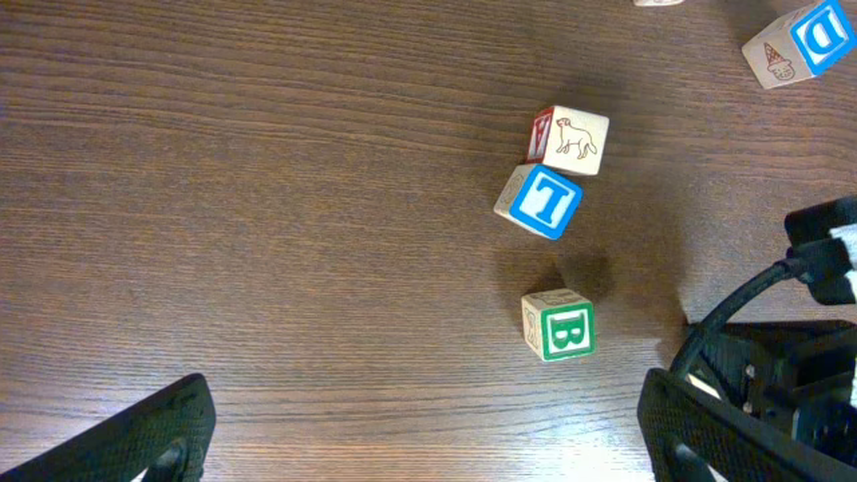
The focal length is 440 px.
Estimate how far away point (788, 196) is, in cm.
27.2
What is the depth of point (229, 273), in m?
0.240
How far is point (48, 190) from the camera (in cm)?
22.5
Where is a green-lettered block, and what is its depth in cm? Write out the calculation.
Location: (557, 309)
Opposite edges: (554, 291), (564, 357)
Apparent size = √((564 − 554)² + (357 − 291)²) = 67 px
Physical size ≈ 3.7 cm
Distance = focal length × physical size ÷ apparent size = 440 × 3.7 ÷ 67 = 24.3 cm
